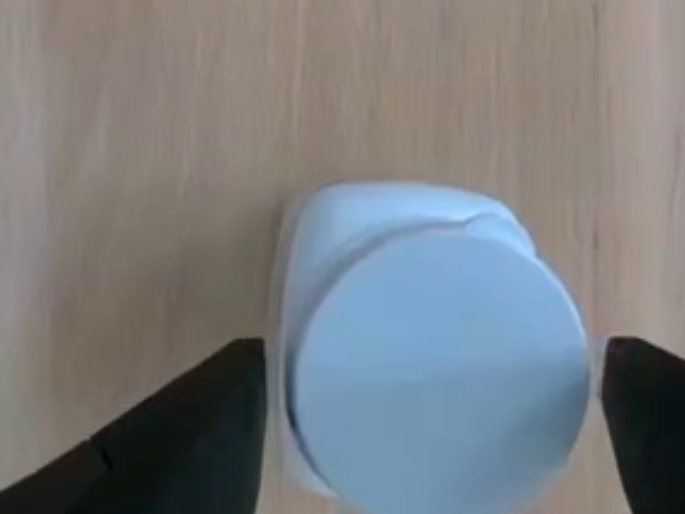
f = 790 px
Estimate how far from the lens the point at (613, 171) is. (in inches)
About 9.1 inches.

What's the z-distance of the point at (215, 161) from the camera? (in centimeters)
About 17.5 centimeters.

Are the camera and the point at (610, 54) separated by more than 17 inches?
No.

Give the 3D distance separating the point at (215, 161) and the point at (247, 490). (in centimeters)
About 9.4 centimeters.

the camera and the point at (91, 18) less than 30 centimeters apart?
Yes.

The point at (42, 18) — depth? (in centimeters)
About 16.9 centimeters.

